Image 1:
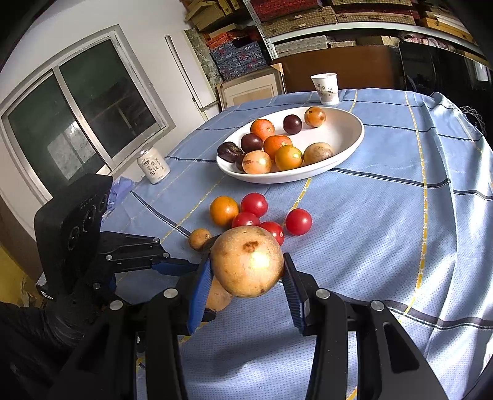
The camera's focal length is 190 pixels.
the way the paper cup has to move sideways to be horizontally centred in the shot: left.
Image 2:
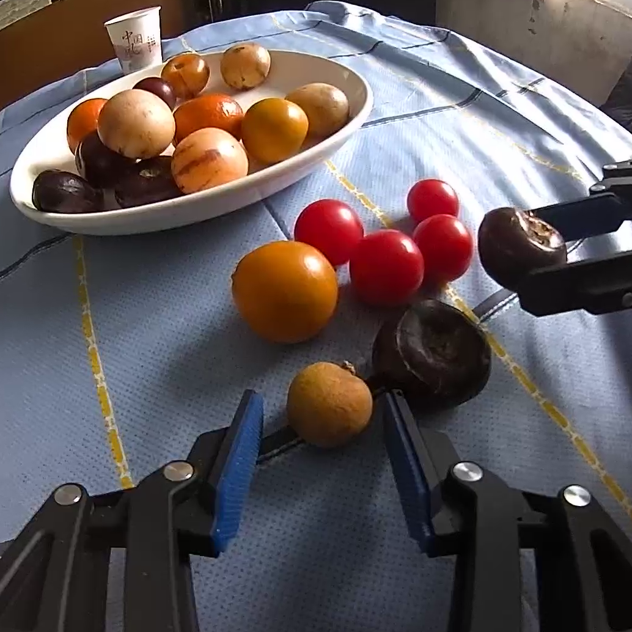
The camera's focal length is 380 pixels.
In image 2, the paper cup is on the left.
